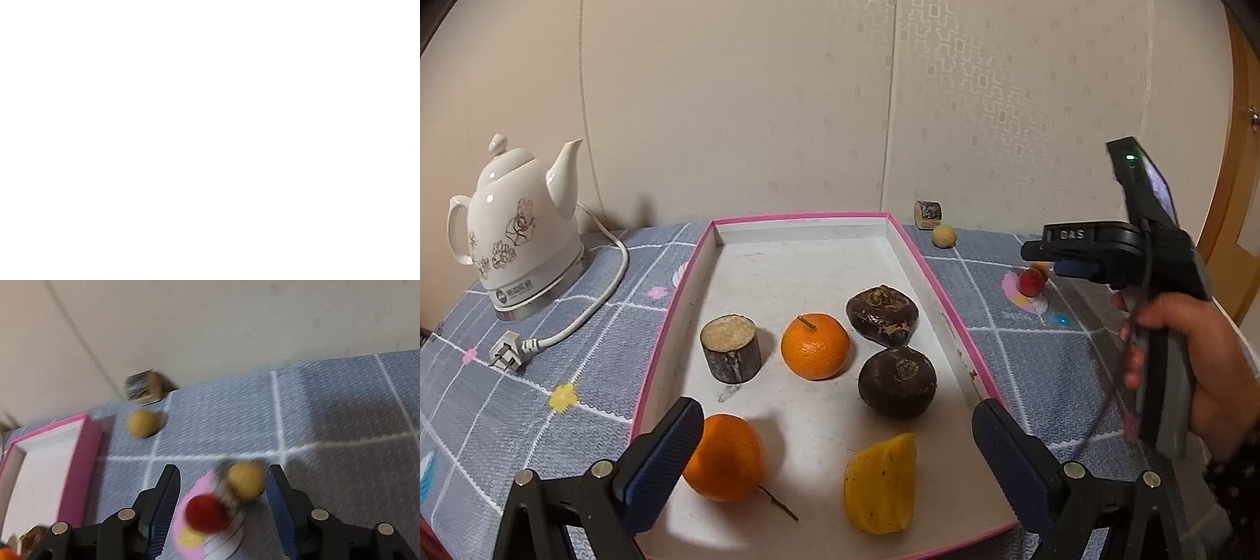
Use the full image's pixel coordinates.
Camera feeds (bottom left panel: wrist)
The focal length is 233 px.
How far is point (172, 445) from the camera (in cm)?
19.0
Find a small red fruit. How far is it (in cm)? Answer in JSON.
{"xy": [207, 512], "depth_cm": 12.0}
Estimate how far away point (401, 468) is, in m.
0.116
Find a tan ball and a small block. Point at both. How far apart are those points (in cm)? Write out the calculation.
Tan ball: at (246, 480), depth ≈ 12.9 cm
Small block: at (144, 386), depth ≈ 21.5 cm
Offset in the image plane ≈ 10.8 cm
Depth offset = 21.5 - 12.9 = 8.6 cm
Total distance = √(offset in the image plane² + depth offset²) = √(10.8² + 8.6²) = 13.8 cm
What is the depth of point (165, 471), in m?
0.110
